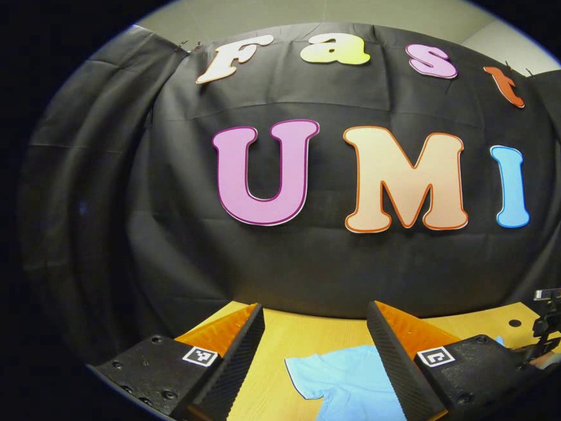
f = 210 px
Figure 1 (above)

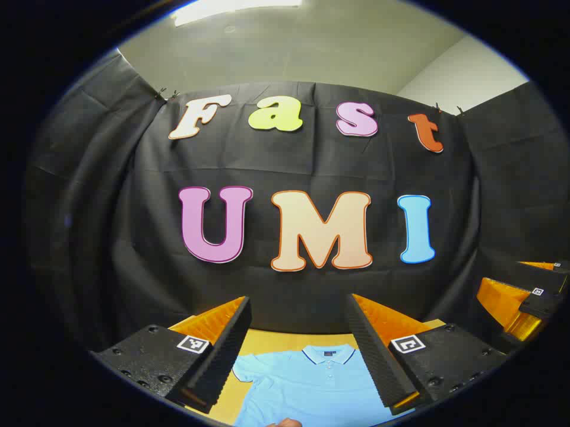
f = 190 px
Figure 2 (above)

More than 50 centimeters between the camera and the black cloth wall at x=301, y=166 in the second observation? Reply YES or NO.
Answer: YES.
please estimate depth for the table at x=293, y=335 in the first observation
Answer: The depth is 44.2 centimeters.
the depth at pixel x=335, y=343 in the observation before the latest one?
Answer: 39.2 centimeters, roughly.
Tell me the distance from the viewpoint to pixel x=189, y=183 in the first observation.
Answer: About 60.5 centimeters from the camera.
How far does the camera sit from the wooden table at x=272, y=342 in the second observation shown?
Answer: The depth is 50.8 centimeters.
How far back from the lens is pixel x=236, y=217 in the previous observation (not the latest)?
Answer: Looks like 55.6 centimeters.
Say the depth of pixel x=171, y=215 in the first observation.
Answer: About 63.3 centimeters from the camera.
